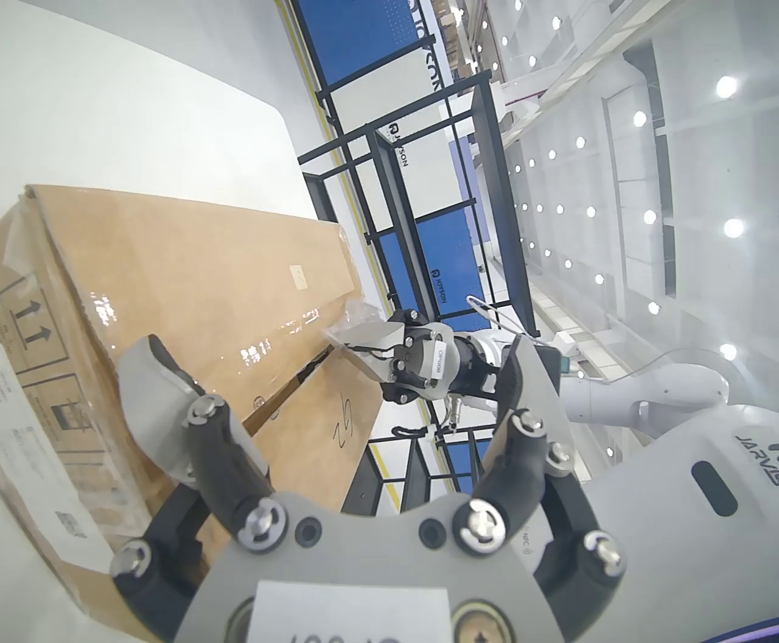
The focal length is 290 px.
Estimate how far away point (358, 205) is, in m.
3.087
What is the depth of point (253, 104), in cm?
53.1
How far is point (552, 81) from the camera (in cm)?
374.5
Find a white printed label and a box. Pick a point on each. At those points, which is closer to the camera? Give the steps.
White printed label: pixel (439, 351), depth ≈ 27.1 cm
Box: pixel (239, 291), depth ≈ 16.6 cm
Comparison: 16.6 < 27.1
Closer: box
